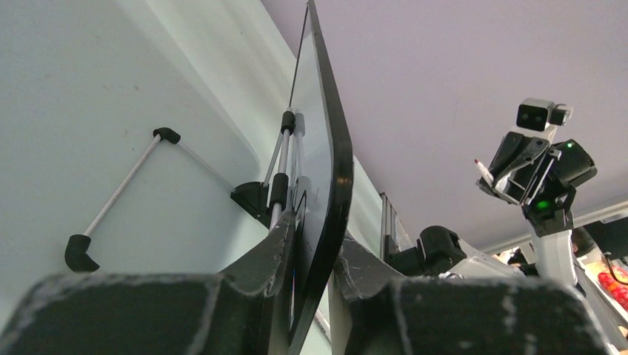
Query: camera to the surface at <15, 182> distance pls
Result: ~18 centimeters
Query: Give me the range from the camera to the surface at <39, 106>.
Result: ~21 centimeters
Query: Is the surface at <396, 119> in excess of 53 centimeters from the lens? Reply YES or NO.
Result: YES
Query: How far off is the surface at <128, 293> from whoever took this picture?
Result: ~3 centimeters
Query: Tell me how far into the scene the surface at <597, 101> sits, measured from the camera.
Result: ~76 centimeters
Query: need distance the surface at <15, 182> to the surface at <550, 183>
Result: ~66 centimeters
